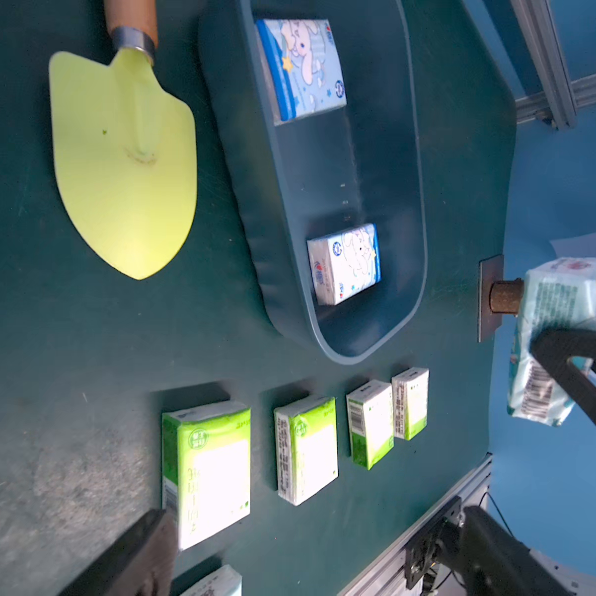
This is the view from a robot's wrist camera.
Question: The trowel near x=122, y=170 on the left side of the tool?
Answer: Yes.

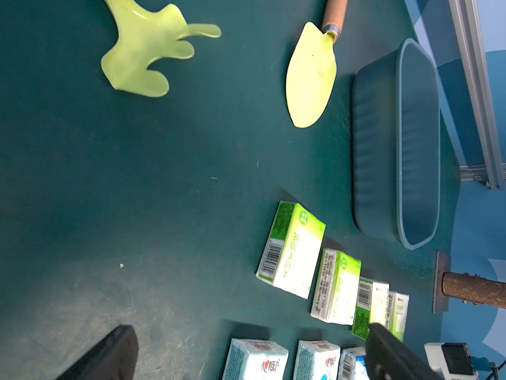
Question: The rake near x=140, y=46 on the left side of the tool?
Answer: Yes.

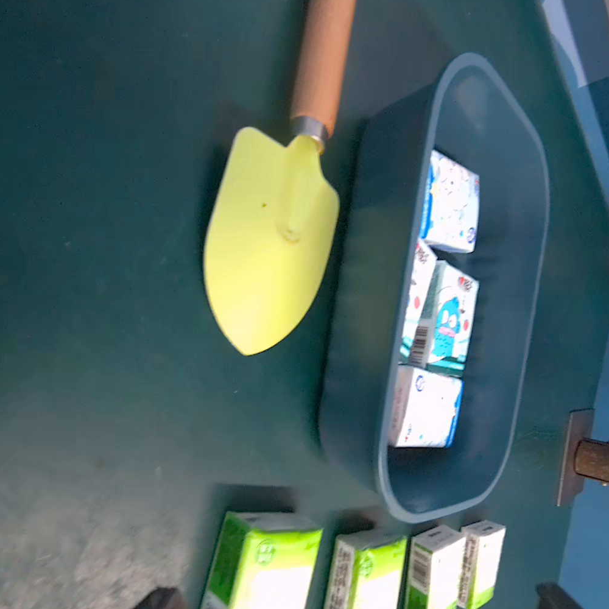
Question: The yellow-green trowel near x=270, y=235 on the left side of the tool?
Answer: Yes.

